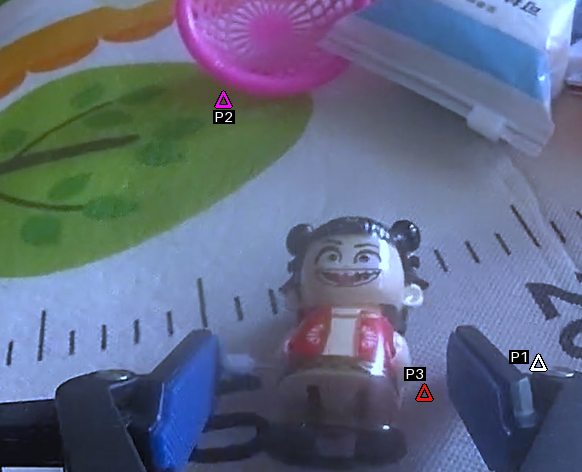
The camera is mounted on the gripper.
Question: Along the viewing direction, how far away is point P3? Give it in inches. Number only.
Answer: 6.3

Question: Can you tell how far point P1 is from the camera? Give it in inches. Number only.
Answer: 6.4

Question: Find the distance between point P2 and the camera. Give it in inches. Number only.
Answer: 10.9

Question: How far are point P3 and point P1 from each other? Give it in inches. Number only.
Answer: 1.2

